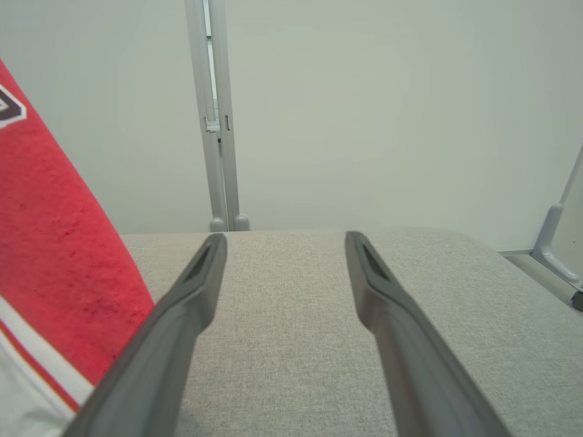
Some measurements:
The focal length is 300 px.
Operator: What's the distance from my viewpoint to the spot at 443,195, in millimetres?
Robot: 798 millimetres
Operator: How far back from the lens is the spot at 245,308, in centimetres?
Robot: 29.7 centimetres
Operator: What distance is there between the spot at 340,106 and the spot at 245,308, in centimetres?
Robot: 51.3 centimetres
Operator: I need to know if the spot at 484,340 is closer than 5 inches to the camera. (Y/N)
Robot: N
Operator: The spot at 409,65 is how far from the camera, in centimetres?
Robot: 62.9 centimetres
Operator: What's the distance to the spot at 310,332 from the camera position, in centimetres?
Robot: 27.5 centimetres
